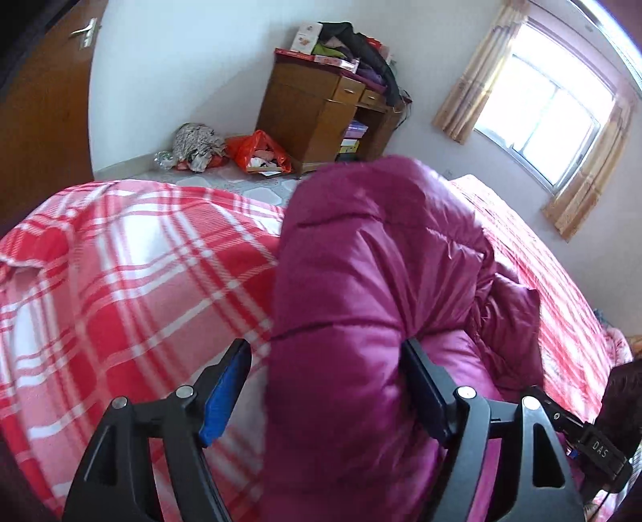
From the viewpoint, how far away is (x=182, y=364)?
11.8 centimetres

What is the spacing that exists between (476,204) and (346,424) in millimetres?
727

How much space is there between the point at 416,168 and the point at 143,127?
145.2 cm

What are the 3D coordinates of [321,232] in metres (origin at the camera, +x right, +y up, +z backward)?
(-0.001, 0.020, -0.115)

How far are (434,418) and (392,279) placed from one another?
6.4 cm

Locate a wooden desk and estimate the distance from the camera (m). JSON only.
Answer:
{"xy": [321, 117], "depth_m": 1.172}

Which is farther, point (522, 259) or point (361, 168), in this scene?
point (522, 259)

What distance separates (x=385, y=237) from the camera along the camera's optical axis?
0.118m

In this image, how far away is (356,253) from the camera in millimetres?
106

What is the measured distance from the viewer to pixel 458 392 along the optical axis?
6.8cm

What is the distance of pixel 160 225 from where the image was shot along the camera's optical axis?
164mm

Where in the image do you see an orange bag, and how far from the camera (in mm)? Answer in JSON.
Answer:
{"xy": [261, 153], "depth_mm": 1277}

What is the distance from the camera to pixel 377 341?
0.306 ft

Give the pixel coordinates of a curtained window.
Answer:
[541,113]

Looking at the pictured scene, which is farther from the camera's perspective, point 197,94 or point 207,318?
point 197,94

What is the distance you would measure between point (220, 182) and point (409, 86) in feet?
5.910

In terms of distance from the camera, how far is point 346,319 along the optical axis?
0.093 meters

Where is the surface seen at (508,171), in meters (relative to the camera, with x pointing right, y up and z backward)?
(1.535, 0.856, -1.462)

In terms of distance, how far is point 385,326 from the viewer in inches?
3.92

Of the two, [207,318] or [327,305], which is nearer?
[327,305]
